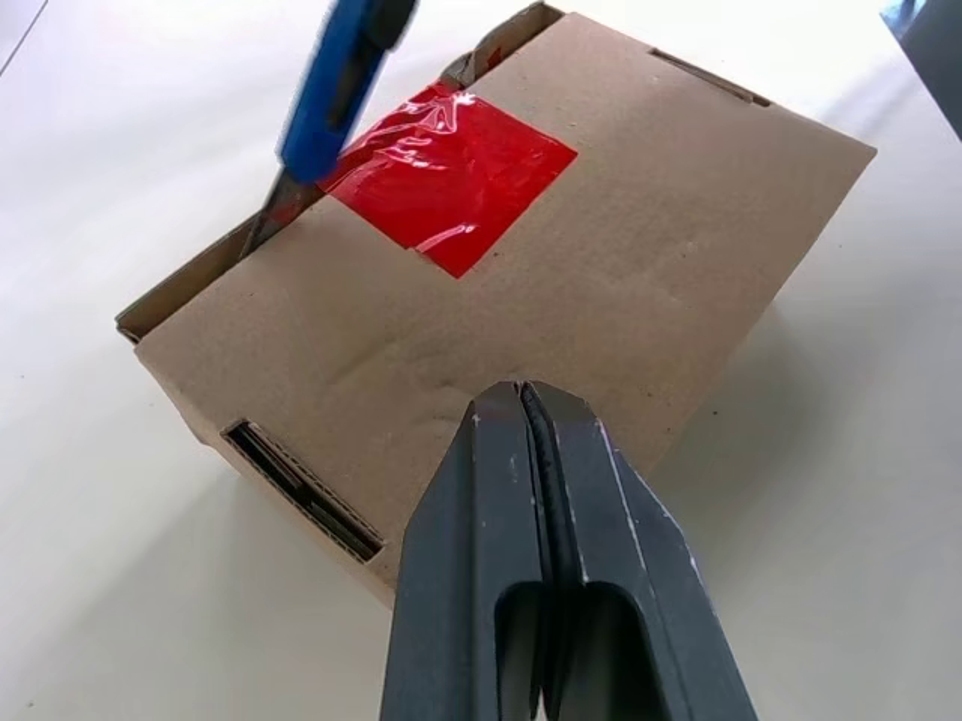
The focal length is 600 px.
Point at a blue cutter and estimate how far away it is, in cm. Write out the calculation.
Pixel: (363, 29)
Opposite edges: (294, 112), (346, 138)
Apparent size = sqrt((346 - 294)**2 + (138 - 112)**2) = 58 px
True size ~ 1.1 cm
Depth = focal length * true size / apparent size = 600 * 1.1 / 58 = 11.4 cm
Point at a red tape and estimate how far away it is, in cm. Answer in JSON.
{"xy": [442, 176], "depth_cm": 12.8}
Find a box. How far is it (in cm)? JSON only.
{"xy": [325, 359], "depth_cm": 10.6}
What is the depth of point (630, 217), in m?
0.12
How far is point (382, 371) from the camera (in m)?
0.10
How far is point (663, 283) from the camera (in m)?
0.11
